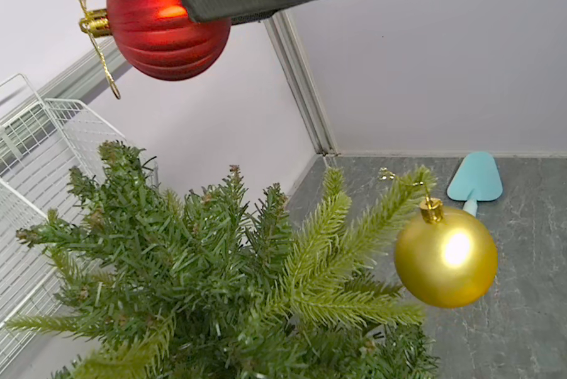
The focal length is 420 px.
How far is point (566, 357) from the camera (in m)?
0.43
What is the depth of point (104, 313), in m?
0.23
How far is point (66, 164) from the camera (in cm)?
52.8
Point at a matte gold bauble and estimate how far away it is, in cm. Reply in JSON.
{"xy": [445, 254], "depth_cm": 24.5}
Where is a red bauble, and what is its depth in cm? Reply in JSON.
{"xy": [172, 46], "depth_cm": 17.9}
